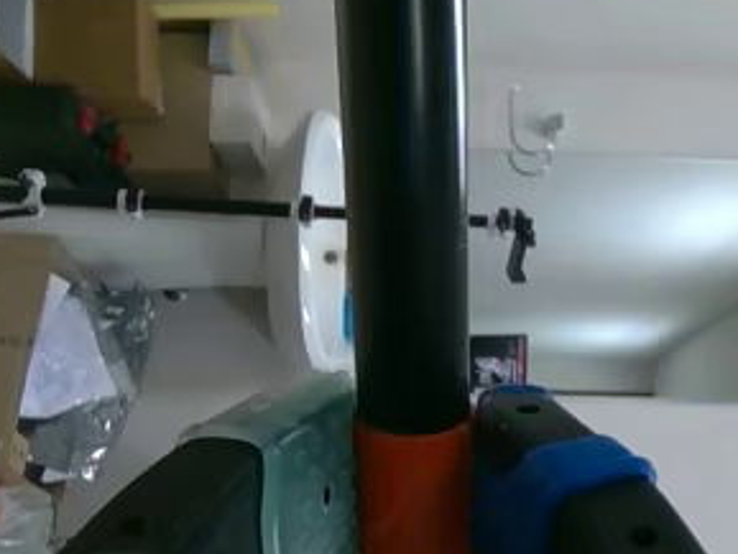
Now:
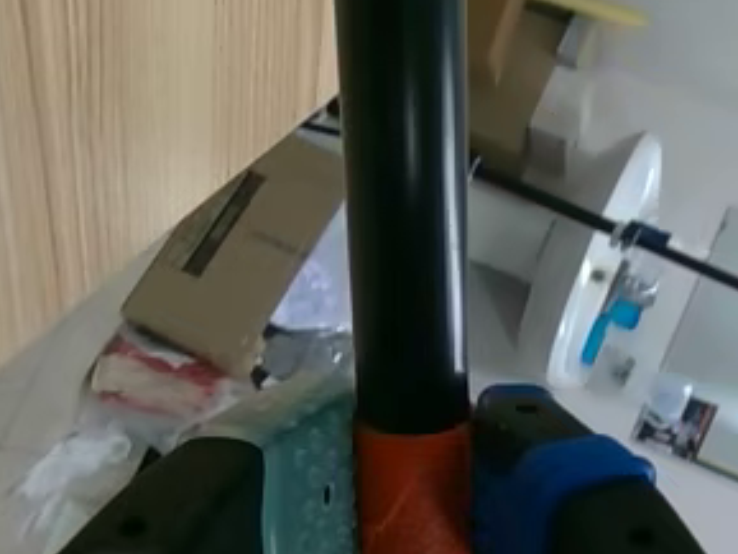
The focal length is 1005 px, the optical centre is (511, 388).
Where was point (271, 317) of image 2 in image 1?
[21, 412]
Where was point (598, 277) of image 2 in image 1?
[331, 258]
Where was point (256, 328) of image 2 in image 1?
[9, 427]
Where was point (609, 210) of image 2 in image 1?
[302, 194]
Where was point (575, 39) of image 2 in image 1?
[222, 44]
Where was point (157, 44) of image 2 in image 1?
out of view
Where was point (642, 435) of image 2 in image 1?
hidden
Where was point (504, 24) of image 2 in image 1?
[143, 54]
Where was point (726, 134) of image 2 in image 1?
hidden
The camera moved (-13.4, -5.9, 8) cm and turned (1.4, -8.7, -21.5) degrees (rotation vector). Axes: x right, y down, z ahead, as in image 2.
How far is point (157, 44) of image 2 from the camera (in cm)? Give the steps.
Same point in image 1: out of view, so can't triangulate
Estimated depth ≈ 29.3 cm
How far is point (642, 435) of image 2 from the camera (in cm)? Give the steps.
Same point in image 1: hidden, so can't triangulate
Estimated depth ≈ 230.6 cm
